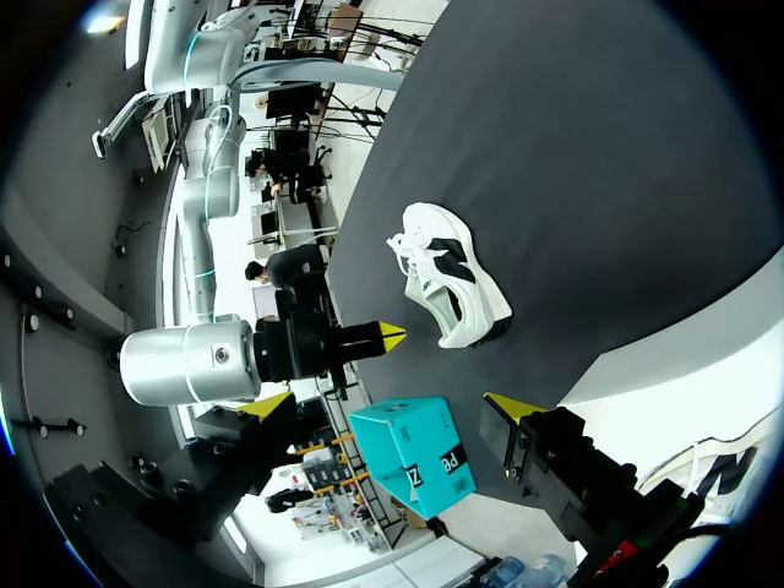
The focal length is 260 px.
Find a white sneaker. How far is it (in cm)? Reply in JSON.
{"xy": [447, 282], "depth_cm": 37.8}
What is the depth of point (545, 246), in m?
0.302
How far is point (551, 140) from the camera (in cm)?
24.2
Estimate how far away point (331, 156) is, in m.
3.042
